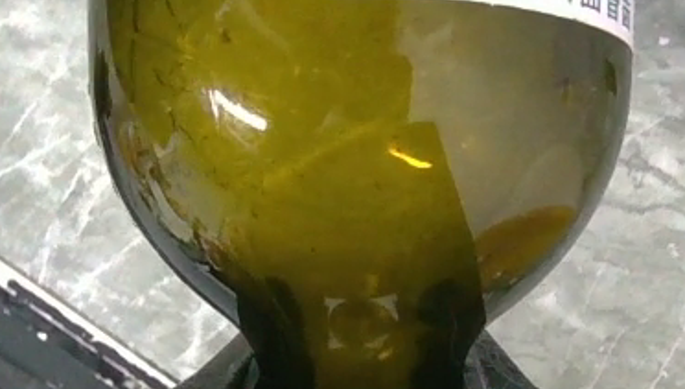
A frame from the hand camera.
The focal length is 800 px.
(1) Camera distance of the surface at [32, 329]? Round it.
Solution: The depth is 42 centimeters.
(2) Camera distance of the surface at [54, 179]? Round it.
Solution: The depth is 41 centimeters.
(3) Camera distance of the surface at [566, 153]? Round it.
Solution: The depth is 9 centimeters.
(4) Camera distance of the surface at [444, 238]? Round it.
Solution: The depth is 9 centimeters.
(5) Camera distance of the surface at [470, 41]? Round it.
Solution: The depth is 8 centimeters.
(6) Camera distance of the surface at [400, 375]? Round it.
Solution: The depth is 10 centimeters.
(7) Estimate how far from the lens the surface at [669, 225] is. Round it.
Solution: Roughly 33 centimeters from the viewpoint.
